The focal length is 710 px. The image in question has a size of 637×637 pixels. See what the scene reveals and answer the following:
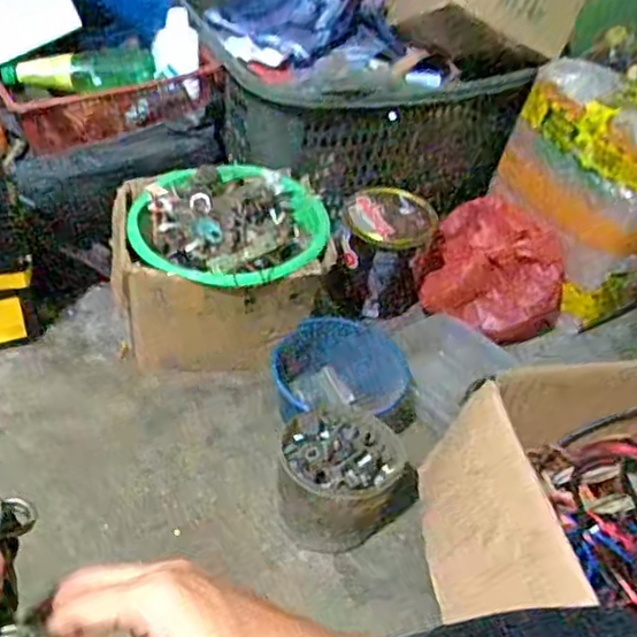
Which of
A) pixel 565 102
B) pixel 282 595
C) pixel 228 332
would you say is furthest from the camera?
pixel 565 102

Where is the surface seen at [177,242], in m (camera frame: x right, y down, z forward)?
(-0.195, -0.103, 0.983)

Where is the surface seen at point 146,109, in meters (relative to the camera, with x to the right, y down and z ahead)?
(-0.271, -0.321, 1.137)

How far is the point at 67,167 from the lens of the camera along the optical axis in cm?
109.4

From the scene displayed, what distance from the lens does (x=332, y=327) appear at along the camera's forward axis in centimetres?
106.8

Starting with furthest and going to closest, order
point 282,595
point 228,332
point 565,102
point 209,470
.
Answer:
point 565,102, point 228,332, point 209,470, point 282,595

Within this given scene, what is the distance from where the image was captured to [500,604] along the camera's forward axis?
745mm

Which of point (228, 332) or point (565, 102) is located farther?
point (565, 102)

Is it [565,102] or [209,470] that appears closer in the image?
[209,470]

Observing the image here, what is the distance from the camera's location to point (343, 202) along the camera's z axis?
46.56 inches

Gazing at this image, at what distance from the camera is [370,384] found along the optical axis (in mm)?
1065

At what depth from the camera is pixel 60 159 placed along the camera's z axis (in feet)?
3.565

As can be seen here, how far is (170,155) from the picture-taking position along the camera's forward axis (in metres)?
1.161

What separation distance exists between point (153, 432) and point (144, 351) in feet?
0.439

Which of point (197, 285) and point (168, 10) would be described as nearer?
point (197, 285)

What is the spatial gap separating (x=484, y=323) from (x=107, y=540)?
69.3 centimetres

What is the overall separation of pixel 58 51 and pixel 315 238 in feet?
1.545

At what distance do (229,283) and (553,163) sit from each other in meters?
0.570

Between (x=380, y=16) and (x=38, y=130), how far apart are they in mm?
594

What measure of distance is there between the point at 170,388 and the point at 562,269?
62.1cm

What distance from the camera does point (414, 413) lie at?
105.7cm

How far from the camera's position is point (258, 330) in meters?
1.050

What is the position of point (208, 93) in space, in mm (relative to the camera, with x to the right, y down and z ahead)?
(-177, -348, 1167)
